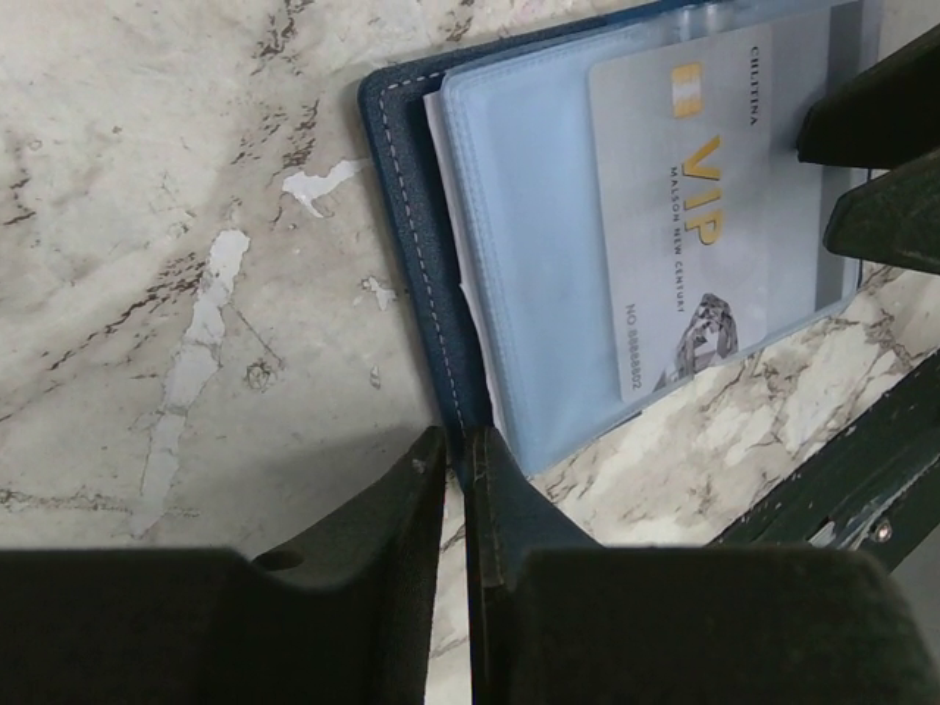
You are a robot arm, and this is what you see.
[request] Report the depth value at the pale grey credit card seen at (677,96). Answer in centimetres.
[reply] 14.7 centimetres
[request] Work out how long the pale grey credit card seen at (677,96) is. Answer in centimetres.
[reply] 8.5 centimetres
